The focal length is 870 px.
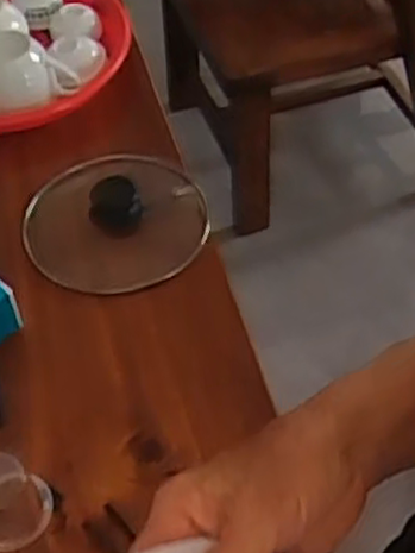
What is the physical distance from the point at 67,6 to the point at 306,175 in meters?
0.864

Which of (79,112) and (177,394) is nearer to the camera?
(177,394)

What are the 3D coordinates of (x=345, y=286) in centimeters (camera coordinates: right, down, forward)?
(25.4, 1.7, 158.7)

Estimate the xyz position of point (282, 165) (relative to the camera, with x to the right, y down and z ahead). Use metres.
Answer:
(0.145, -0.214, 1.665)

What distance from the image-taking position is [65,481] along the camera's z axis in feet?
1.965

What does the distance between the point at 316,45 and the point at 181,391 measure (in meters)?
0.818

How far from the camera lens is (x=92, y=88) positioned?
0.808 metres

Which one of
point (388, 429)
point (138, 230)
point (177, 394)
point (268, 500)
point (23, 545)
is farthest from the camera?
point (138, 230)

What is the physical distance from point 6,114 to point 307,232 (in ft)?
2.968

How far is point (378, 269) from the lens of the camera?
62.57 inches

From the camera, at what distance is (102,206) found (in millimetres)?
723

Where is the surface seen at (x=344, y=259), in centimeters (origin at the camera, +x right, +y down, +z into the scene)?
(25.4, -3.1, 159.7)

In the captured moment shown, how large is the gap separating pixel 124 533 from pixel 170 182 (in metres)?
0.301

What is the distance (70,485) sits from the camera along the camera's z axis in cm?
59.7

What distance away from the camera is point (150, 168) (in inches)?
29.29

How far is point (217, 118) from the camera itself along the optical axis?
1638 mm

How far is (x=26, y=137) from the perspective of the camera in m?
0.817

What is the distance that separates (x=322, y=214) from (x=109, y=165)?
0.905 metres

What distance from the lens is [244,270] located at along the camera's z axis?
1600 mm

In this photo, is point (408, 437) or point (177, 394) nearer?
point (408, 437)

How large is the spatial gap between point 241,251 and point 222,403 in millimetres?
985

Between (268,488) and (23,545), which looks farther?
(23,545)

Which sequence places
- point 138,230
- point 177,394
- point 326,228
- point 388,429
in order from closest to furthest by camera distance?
point 388,429 → point 177,394 → point 138,230 → point 326,228
